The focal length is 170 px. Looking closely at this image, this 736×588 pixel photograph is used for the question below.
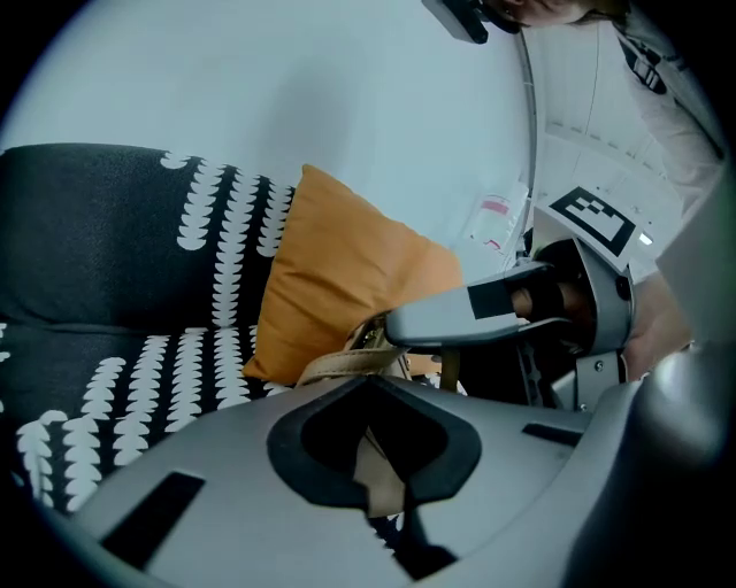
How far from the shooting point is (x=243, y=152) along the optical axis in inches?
10.21

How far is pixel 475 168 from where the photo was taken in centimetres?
88.5

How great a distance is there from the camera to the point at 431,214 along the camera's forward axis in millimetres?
820

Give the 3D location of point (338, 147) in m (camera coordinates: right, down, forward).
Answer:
(-0.089, -0.402, 0.391)

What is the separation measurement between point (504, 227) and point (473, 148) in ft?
1.842

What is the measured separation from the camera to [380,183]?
54.0 cm

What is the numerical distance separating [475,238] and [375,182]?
95.9cm

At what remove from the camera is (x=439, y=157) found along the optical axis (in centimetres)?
65.4

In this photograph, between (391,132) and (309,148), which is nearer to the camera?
(309,148)

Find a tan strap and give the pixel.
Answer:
(342, 363)

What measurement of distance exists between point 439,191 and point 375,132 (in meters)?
0.482

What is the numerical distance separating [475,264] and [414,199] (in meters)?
0.721

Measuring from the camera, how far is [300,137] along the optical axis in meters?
0.319

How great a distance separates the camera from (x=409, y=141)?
0.517m

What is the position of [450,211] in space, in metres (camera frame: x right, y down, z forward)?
(0.470, -0.486, 0.928)

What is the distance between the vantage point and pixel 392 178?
0.562 m
